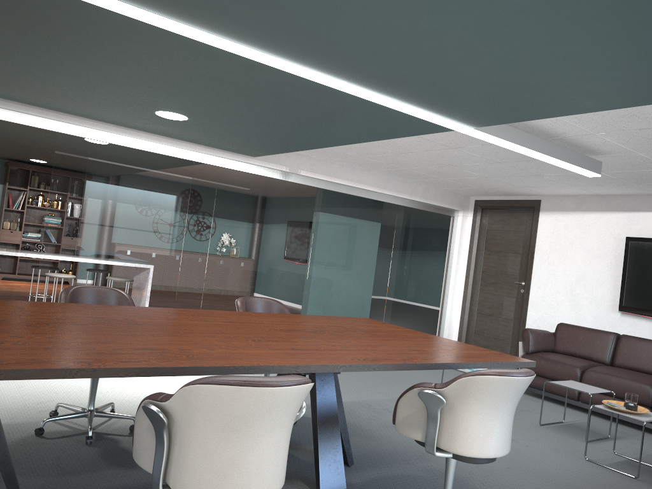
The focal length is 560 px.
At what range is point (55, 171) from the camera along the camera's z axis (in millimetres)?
4935

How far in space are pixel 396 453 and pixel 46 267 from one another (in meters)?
3.43

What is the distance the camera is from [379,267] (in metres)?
7.20

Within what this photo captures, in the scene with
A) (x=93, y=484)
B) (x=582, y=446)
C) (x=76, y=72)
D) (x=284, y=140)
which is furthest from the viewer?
(x=284, y=140)

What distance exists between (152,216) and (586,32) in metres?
4.32

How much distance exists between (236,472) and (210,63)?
84.1 inches

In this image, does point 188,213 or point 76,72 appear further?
point 188,213

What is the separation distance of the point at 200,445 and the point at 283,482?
0.32 metres

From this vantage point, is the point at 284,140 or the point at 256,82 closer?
the point at 256,82

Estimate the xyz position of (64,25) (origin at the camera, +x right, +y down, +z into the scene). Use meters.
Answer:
(-1.23, -1.03, 2.66)

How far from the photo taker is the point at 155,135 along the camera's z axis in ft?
17.5

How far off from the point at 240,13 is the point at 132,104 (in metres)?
2.18

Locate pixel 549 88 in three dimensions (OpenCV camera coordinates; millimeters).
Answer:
(1060, -738, 2675)

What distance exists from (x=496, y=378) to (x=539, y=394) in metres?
3.93

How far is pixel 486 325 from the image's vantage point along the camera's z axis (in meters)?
7.59

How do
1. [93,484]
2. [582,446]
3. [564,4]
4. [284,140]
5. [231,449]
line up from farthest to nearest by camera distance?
[284,140]
[582,446]
[93,484]
[564,4]
[231,449]

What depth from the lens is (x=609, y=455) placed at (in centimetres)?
387

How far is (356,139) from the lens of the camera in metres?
4.38

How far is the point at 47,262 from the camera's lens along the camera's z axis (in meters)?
4.94

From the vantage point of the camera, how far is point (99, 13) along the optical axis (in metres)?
2.45

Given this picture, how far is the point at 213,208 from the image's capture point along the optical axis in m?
5.81

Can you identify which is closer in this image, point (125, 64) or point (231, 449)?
point (231, 449)

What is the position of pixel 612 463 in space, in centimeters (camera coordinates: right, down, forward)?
(188, 144, 371)
